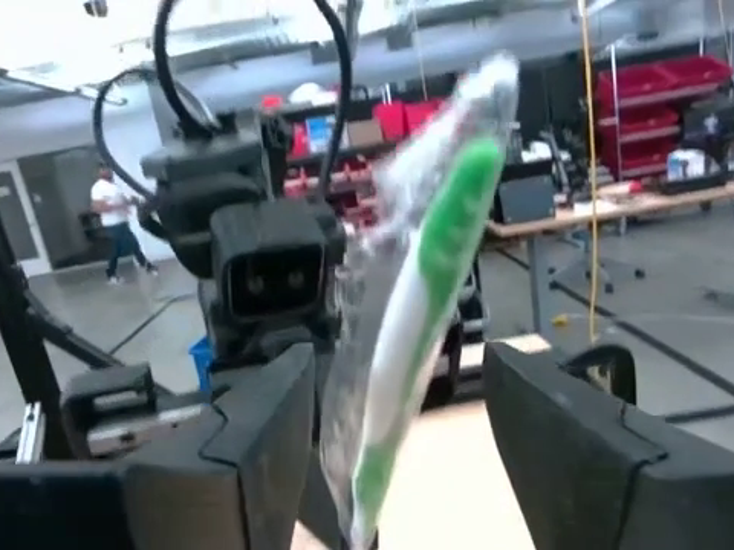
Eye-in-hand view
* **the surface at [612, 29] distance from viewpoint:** 4.57 meters
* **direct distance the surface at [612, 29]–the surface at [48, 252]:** 5.84 meters
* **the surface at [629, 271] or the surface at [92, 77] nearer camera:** the surface at [629, 271]
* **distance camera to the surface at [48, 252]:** 4.90 meters
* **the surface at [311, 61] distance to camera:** 4.82 meters
